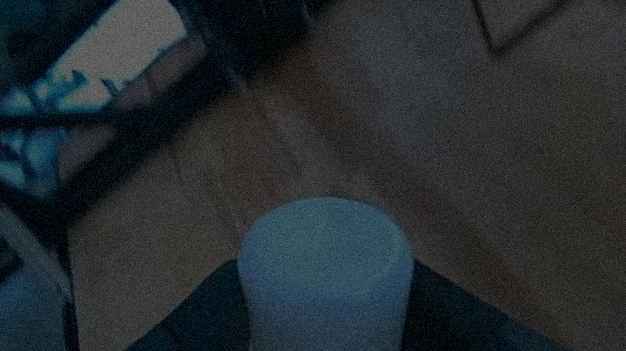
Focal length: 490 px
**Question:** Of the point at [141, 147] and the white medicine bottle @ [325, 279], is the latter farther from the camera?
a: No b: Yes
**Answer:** a

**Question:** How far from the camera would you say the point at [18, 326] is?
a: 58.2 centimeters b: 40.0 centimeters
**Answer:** a

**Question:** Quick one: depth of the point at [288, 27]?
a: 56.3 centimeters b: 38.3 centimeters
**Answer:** a

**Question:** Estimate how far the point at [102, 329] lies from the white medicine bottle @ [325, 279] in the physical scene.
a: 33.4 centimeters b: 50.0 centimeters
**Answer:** b

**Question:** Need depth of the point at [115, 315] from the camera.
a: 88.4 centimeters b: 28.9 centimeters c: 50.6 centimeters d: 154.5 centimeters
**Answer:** c

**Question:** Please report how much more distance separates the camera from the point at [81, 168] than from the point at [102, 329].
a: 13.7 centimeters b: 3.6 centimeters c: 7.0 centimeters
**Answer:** a

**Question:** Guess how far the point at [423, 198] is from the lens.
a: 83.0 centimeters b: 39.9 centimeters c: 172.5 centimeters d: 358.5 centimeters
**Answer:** b

